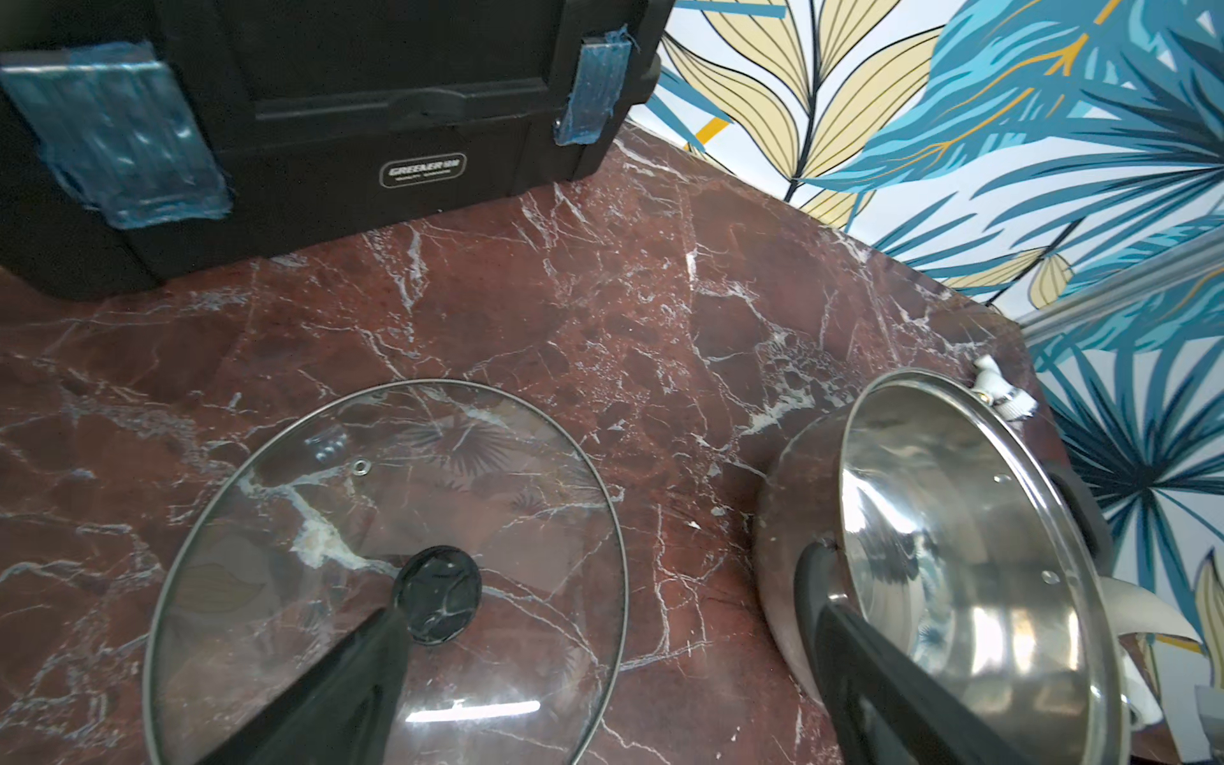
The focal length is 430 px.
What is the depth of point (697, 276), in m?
0.444
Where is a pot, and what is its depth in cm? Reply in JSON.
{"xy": [907, 484], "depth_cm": 39.6}
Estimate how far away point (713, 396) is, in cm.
39.3
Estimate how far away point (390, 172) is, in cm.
27.5
